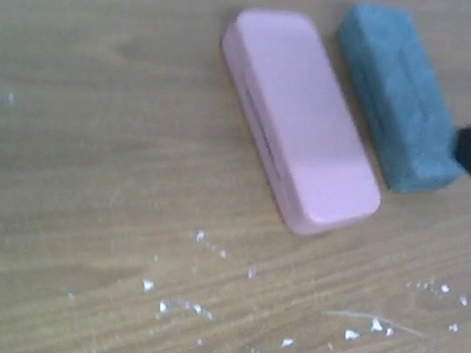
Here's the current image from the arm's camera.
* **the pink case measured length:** 16.6 centimeters
